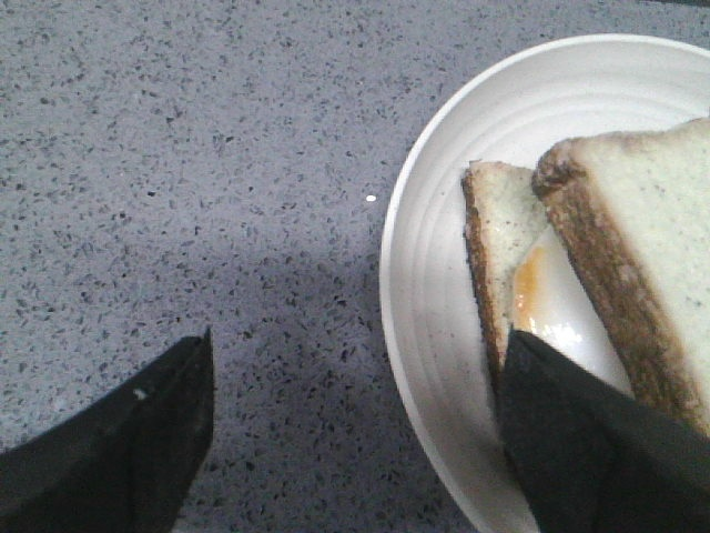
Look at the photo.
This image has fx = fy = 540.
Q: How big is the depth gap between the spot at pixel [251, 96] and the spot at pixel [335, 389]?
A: Seen from the camera, the spot at pixel [251, 96] lies further off than the spot at pixel [335, 389] by about 3.0 cm.
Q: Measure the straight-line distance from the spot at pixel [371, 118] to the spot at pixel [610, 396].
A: The vector from the spot at pixel [371, 118] to the spot at pixel [610, 396] has a length of 15.2 cm.
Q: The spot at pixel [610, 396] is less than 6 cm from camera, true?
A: No.
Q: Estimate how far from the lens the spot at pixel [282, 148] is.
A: From where the picture was taken, the spot at pixel [282, 148] is about 20.4 cm away.
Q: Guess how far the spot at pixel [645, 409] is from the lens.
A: From the viewpoint of this photo, the spot at pixel [645, 409] is 7.9 cm away.
